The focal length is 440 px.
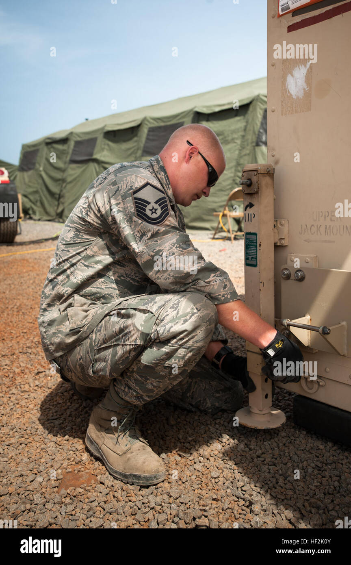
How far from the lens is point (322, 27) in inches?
64.1

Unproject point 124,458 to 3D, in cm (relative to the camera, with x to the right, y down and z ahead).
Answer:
(-21, 71, 178)

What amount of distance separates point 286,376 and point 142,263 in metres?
0.74

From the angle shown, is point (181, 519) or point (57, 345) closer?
point (181, 519)

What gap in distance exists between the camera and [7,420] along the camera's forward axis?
224cm

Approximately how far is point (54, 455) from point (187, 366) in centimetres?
74

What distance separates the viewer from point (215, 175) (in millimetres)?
1938

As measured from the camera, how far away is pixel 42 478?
1.77 meters

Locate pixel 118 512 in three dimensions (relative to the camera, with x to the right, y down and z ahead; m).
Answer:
(-0.20, 0.82, 1.57)

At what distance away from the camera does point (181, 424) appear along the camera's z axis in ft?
6.99

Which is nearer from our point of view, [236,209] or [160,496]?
[160,496]

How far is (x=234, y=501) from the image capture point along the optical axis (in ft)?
5.24

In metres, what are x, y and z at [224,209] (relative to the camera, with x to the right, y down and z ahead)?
(0.95, -1.41, 8.48)

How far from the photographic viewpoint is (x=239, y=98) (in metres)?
9.09

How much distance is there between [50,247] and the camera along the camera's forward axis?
8320 mm

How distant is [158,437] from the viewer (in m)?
2.03

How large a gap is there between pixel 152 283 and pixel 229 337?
54.7 inches

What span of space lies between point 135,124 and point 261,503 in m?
10.7

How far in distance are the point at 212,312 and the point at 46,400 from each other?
1.24 metres

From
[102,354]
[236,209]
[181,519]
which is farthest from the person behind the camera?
[236,209]

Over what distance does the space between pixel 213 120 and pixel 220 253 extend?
3.92 metres

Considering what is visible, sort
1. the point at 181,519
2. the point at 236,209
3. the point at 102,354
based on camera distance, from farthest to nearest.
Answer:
the point at 236,209 → the point at 102,354 → the point at 181,519

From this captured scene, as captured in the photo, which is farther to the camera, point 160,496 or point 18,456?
point 18,456
